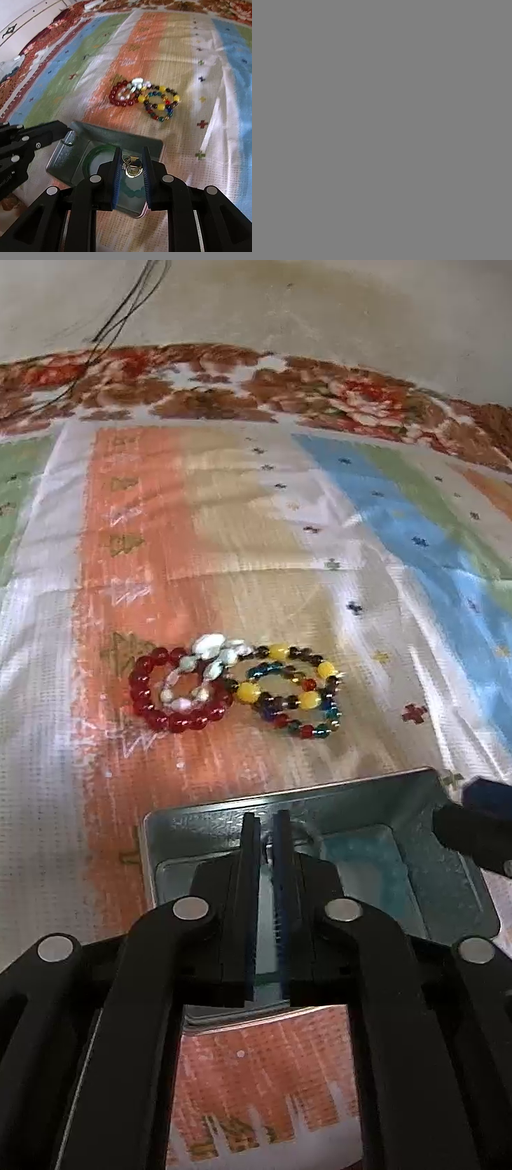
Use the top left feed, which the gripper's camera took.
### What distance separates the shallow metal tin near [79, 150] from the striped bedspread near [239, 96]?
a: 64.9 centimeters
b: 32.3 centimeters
b: 32.3 centimeters

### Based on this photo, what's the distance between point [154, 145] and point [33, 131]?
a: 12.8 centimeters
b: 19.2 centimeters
a: 12.8 centimeters

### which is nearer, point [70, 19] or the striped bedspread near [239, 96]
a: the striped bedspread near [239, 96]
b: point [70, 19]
a: the striped bedspread near [239, 96]

